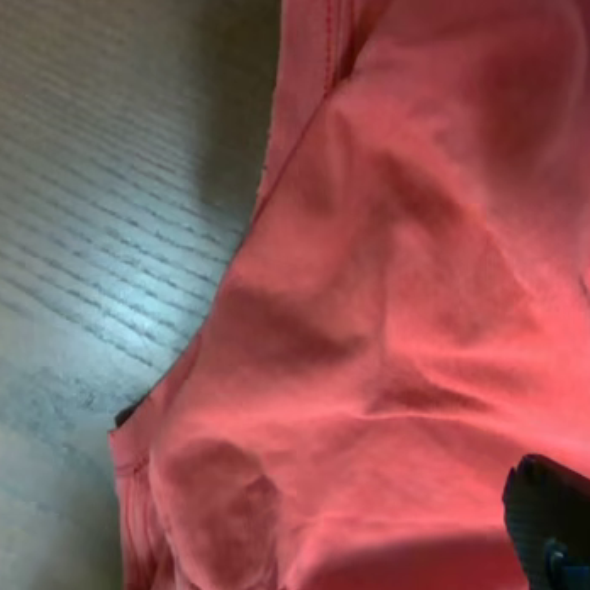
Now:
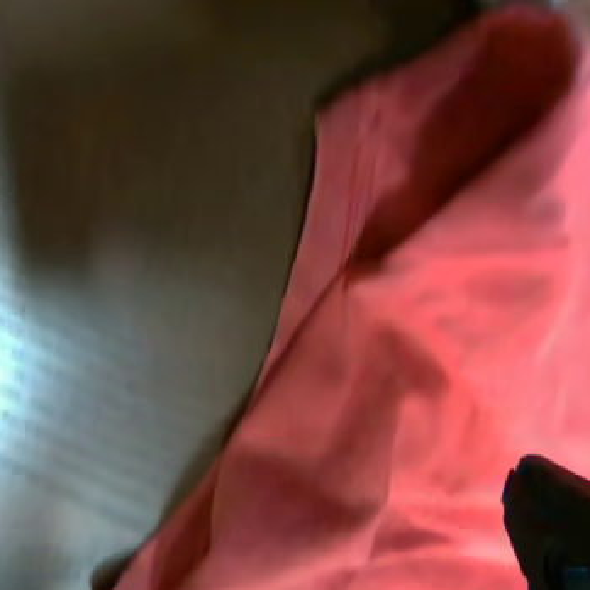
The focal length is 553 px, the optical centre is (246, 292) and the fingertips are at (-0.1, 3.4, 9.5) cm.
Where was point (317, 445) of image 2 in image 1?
[308, 279]
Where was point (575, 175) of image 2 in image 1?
out of view
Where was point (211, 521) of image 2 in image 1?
[201, 350]
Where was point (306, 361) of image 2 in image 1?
[292, 191]
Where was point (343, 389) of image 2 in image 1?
[333, 219]
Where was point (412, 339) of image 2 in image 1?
[409, 161]
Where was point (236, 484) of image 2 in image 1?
[222, 316]
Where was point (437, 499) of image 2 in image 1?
[446, 345]
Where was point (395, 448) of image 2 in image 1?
[390, 282]
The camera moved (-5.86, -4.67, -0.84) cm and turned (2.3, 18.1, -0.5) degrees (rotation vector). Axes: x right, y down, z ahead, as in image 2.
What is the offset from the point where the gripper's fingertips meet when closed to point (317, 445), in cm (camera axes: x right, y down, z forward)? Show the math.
In image 1: (308, 279)
Lens distortion: small
With the camera's turn undone = (308, 279) rotated by (-2.3, -18.1, 0.5) degrees = (131, 301)
Disparity in x = 131 - 317 = -186 px
Pixels from centre = 131 - 246 = -115 px
Depth = (focal length * move right - pixels from centre * move ahead) / disparity = (553 * (-5.86) - (-115) * (-0.84)) / (-186) = (-3240.58 - 96.6) / (-186) = -3337.18 / (-186) = 17.9 cm
Right of the camera = (x - centre x) * depth / focal length = (317 - 246) * 17.9 / 553 = 2.3 cm
Down from the camera = (y - centre y) * depth / focal length = (445 - 292) * 17.9 / 553 = 5.0 cm
From the fingertips = (right, down, depth) - fingertips = (2.3, 5.0, 17.9) - (-0.1, 3.4, 9.5) = (2.4, 1.6, 8.4) cm
Is that point where the fingertips would close? no
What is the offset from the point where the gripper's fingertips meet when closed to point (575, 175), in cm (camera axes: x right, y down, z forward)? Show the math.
In image 1: out of view, so can't triangulate
Estimated depth ≈ 16.0 cm
Right of the camera = (x - centre x) * depth / focal length = (575 - 246) * 16.0 / 553 = 9.5 cm
Down from the camera = (y - centre y) * depth / focal length = (175 - 292) * 16.0 / 553 = -3.4 cm
From the fingertips = (right, down, depth) - fingertips = (9.5, -3.4, 16.0) - (-0.1, 3.4, 9.5) = (9.6, -6.8, 6.5) cm
Is that point where the fingertips would close? no
